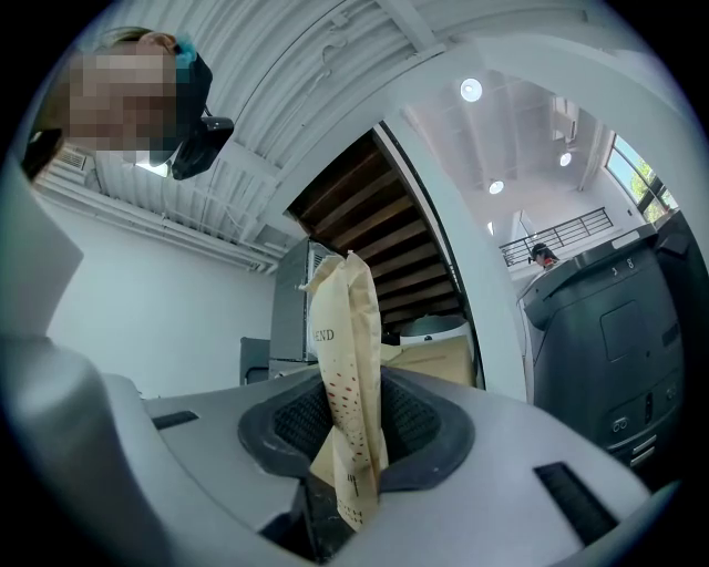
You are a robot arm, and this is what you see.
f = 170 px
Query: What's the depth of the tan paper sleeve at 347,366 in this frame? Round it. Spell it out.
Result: Eight centimetres.
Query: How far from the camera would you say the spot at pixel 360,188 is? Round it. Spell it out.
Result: One hundred fifty-seven centimetres.
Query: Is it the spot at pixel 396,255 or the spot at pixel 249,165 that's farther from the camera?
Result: The spot at pixel 396,255.
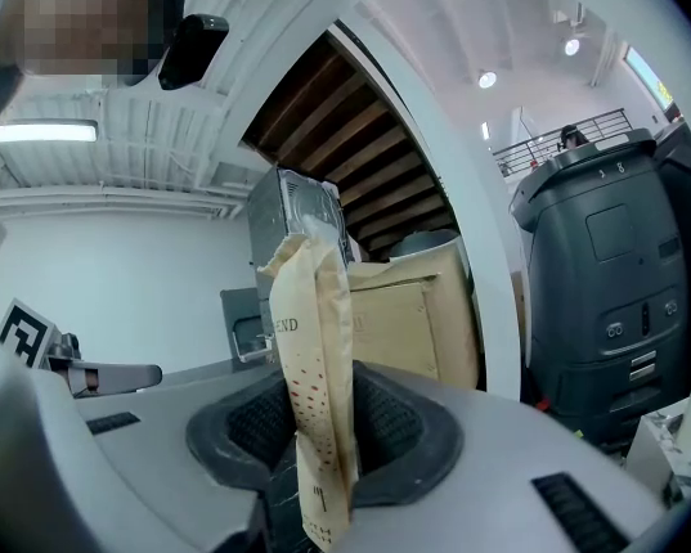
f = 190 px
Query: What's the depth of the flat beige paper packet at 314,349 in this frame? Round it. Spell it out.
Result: Eight centimetres.
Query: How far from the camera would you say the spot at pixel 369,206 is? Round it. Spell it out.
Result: Two hundred twenty-four centimetres.
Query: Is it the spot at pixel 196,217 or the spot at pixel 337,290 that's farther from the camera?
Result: The spot at pixel 196,217.
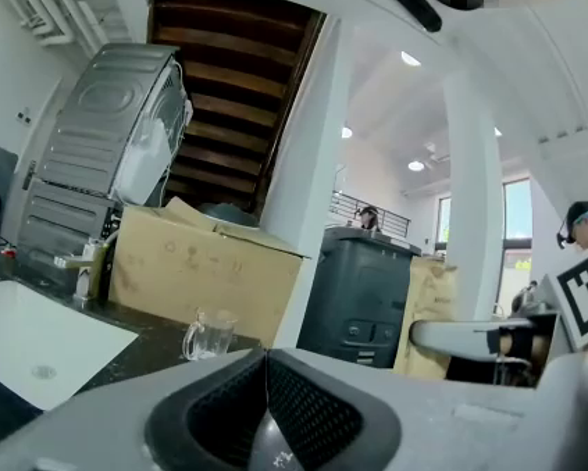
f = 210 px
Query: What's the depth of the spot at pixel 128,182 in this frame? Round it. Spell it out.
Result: Seventy-three centimetres.
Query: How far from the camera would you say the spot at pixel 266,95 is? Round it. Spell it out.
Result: One hundred sixty centimetres.
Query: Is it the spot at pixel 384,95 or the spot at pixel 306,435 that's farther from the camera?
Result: The spot at pixel 384,95.
